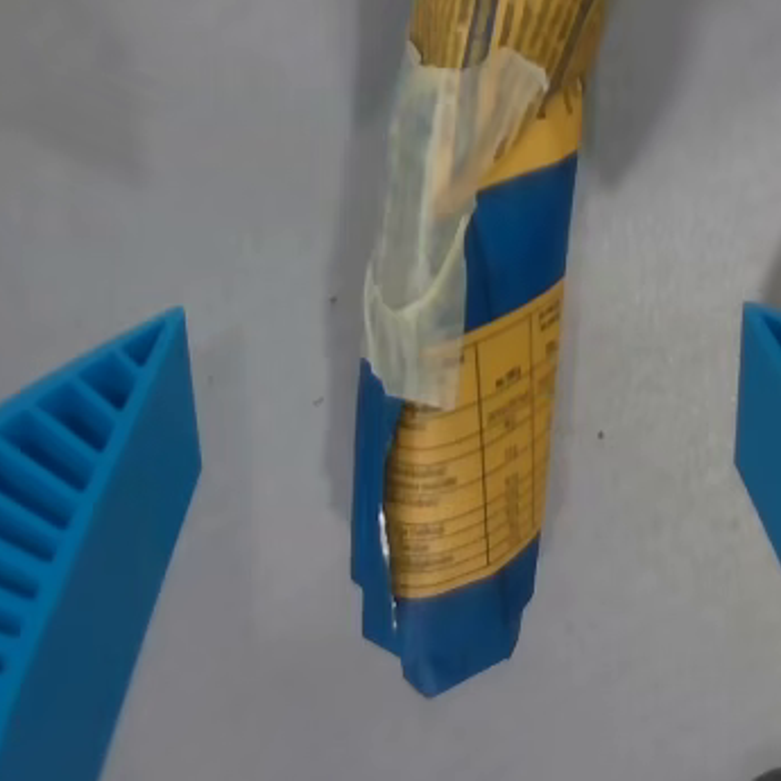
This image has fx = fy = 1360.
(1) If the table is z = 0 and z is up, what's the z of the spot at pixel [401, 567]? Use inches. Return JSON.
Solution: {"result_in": 1.4}
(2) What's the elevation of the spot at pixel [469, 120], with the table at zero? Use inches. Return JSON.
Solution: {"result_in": 1.3}
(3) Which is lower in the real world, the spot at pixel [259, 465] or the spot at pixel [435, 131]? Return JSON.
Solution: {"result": "spot at pixel [259, 465]"}
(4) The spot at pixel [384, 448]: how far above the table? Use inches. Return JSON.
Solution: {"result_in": 1.5}
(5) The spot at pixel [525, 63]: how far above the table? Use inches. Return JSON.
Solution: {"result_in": 1.3}
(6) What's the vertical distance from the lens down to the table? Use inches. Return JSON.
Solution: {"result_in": 9.2}
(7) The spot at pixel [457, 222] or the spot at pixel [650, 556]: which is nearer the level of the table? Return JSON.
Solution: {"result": "spot at pixel [650, 556]"}
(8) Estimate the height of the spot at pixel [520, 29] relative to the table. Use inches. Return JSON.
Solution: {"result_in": 1.3}
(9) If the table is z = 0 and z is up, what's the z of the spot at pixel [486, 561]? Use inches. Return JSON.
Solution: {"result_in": 1.2}
